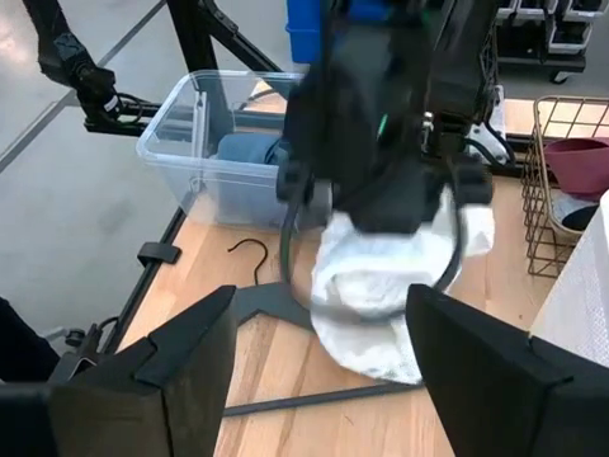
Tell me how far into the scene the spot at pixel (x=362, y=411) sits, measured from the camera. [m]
That's 0.434 metres.
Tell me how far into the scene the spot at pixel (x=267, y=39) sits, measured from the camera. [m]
That's 2.568 metres.
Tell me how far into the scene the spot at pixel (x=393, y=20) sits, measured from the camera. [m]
That's 0.245 metres.
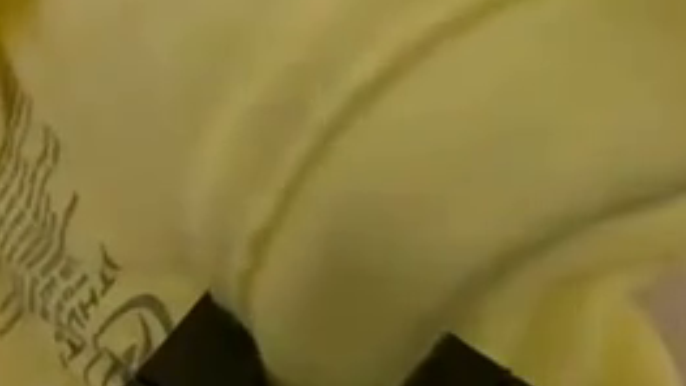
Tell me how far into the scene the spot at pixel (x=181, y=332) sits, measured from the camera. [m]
That's 0.086 metres.
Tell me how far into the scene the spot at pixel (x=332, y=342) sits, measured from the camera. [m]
That's 0.077 metres.
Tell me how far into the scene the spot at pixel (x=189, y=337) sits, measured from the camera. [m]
That's 0.082 metres.
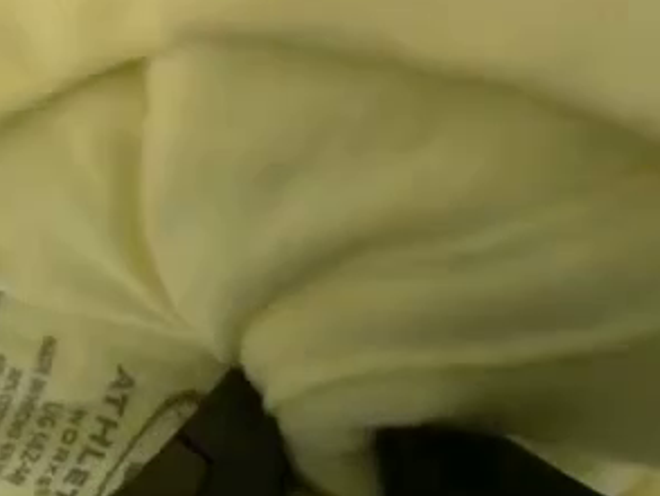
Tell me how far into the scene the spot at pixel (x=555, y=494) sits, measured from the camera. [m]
That's 0.065 metres.
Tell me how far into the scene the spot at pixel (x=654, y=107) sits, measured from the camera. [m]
That's 0.087 metres.
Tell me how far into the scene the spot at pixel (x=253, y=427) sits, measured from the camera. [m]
That's 0.076 metres.
